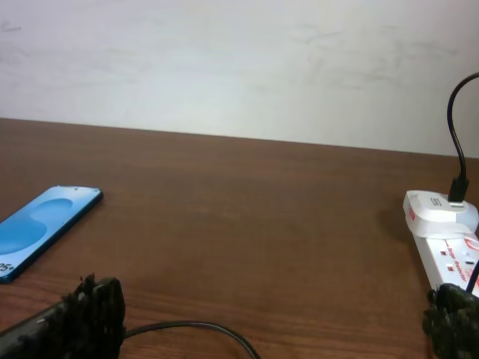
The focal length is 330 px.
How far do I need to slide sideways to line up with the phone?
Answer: 282mm to the left, approximately.
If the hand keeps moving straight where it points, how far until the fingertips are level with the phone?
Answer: Something like 187mm.
